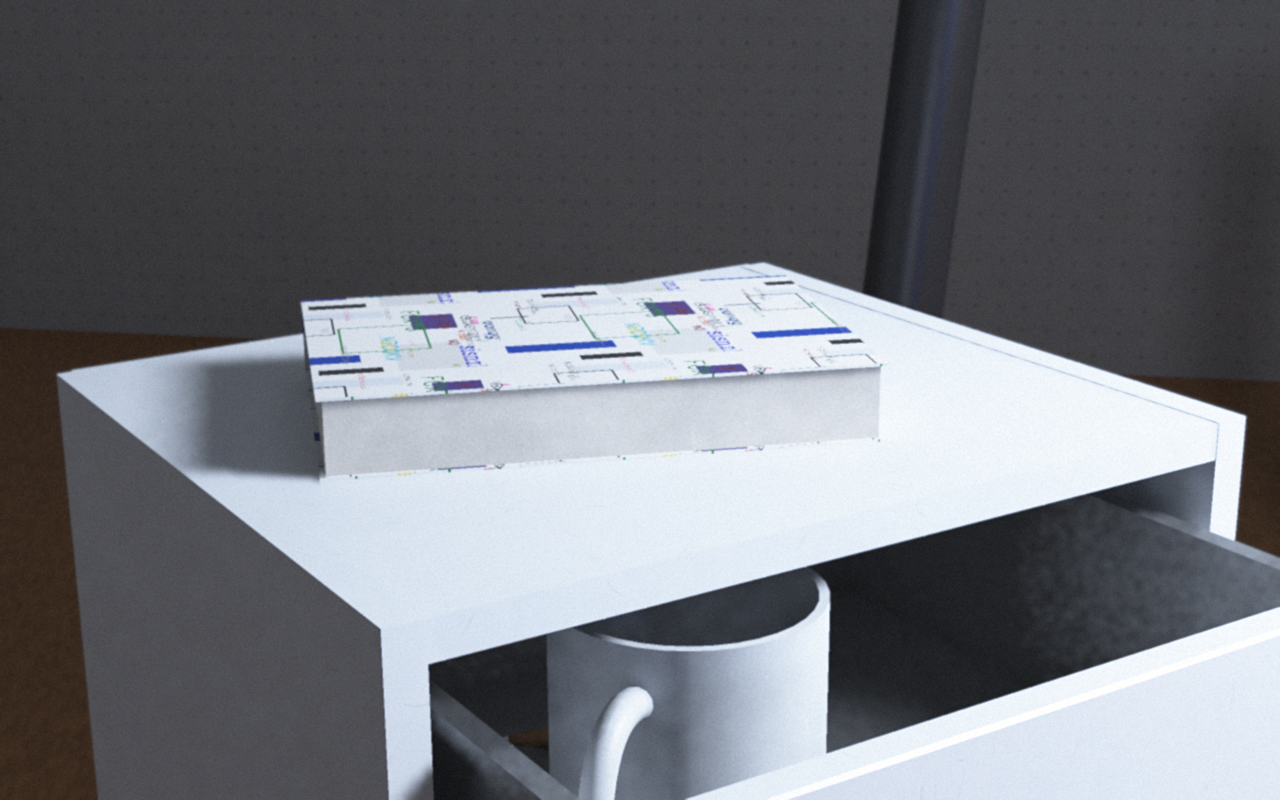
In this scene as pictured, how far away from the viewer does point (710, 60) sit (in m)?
4.472

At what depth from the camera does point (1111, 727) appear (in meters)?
0.500

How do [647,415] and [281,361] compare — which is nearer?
[647,415]

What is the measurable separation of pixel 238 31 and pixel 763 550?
4.305m

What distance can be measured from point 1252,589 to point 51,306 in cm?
463.9

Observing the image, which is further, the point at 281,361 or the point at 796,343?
the point at 281,361

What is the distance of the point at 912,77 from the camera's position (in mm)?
1271

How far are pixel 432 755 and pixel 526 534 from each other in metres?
0.068

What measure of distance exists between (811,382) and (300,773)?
202 millimetres

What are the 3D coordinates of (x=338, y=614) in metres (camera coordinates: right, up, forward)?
(-0.080, -0.057, 0.519)

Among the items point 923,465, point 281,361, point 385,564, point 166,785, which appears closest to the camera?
point 385,564

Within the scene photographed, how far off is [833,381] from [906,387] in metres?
0.074

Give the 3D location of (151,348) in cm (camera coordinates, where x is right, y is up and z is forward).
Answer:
(-119.8, 12.6, 478.6)

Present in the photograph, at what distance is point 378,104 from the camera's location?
4639 millimetres

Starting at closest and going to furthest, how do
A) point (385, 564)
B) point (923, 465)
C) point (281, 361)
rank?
point (385, 564) < point (923, 465) < point (281, 361)

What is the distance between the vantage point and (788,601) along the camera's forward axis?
0.615 m

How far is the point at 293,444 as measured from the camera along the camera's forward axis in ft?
2.099

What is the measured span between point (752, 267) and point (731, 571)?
1.111 ft

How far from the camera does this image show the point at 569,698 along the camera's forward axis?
573 millimetres

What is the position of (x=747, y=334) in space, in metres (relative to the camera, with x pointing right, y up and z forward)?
(0.037, 0.022, 0.665)

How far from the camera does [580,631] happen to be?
0.561 meters

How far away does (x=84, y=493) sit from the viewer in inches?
28.07

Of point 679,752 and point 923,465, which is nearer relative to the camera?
point 679,752
